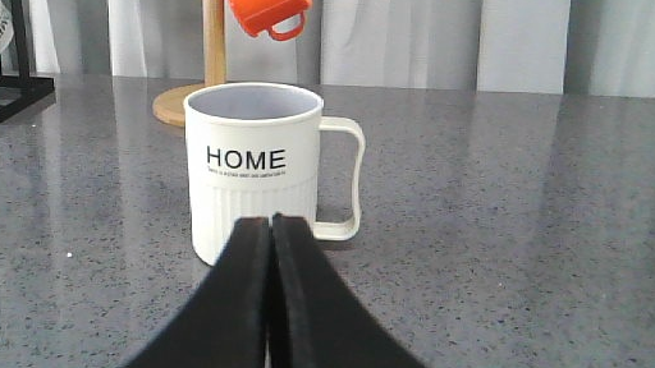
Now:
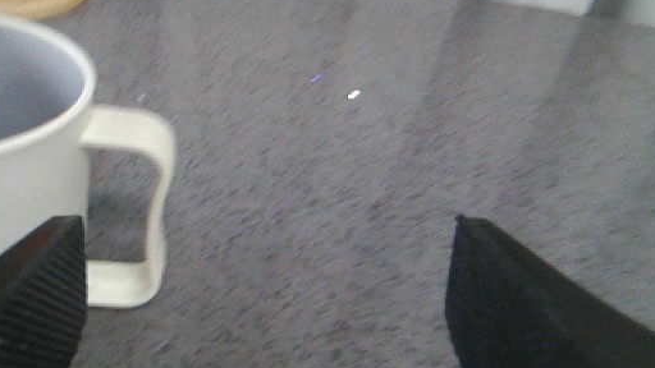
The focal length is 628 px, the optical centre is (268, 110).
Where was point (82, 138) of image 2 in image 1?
[319, 127]
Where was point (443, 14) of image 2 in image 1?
[546, 105]
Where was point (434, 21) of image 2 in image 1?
[538, 111]
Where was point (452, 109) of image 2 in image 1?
[553, 159]
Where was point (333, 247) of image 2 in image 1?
[466, 227]
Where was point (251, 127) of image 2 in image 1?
[401, 172]
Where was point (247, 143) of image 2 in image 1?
[400, 180]
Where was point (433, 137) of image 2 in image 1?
[538, 174]
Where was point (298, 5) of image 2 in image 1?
[427, 107]
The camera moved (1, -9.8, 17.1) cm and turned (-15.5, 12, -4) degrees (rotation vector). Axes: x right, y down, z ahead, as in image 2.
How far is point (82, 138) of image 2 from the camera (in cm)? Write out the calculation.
Match in image 1: (319, 127)
Lens distortion: small
Corrected for the turn = (319, 127) rotated by (15.5, -12, 4) degrees = (191, -48)
Parallax in y = -48 - 138 = -186 px
Pixels from centre = -48 - 110 = -158 px
Depth = (focal length · move down - pixels from centre · move ahead) / parallax = (628 · (-9.8) - (-158) · 17.1) / (-186) = (-6154.4 - (-2701.8)) / (-186) = -3452.6 / (-186) = 18.6 cm
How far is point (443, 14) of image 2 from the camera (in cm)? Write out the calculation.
Match in image 1: (546, 105)
Lens distortion: small
Corrected for the turn = (546, 105) rotated by (15.5, -12, 4) degrees = (412, -49)
Parallax in y = -49 - 14 = -63 px
Pixels from centre = -49 - 110 = -159 px
Depth = (focal length · move down - pixels from centre · move ahead) / parallax = (628 · (-9.8) - (-159) · 17.1) / (-63) = (-6154.4 - (-2718.9)) / (-63) = -3435.5 / (-63) = 54.5 cm
